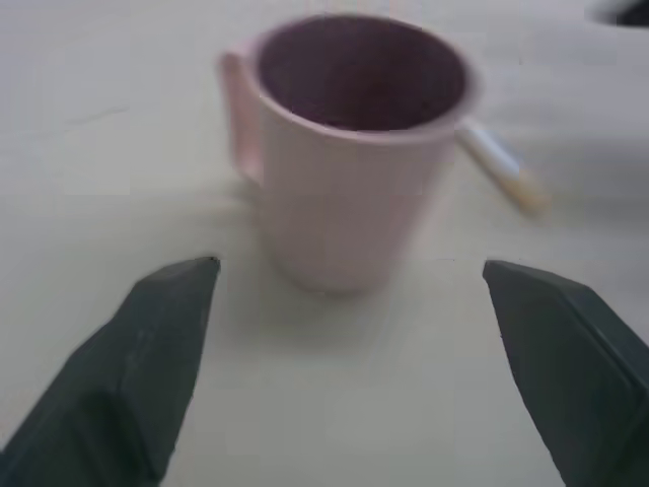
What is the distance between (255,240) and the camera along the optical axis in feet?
0.698

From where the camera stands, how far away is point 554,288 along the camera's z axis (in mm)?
75

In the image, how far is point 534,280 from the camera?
0.082 meters

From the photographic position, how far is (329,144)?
12.9cm

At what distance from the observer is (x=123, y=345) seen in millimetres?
60

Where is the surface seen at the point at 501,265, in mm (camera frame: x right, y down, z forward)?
(43, 5, 96)

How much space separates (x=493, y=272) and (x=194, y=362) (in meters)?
0.073

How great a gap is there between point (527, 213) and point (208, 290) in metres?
0.207

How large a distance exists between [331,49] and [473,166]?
0.132 m

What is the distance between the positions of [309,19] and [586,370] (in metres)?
0.155

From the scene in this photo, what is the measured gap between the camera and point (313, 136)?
0.422 feet

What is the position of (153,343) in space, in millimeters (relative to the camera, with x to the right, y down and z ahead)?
(-27, 16, 63)

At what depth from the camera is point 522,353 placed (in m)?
0.082

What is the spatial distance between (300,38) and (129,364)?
0.148 metres

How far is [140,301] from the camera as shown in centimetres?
6.9

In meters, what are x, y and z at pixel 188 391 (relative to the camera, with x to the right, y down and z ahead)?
(-0.026, 0.028, 0.077)

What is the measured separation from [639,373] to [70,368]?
0.084m

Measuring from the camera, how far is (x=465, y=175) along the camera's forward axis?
253mm
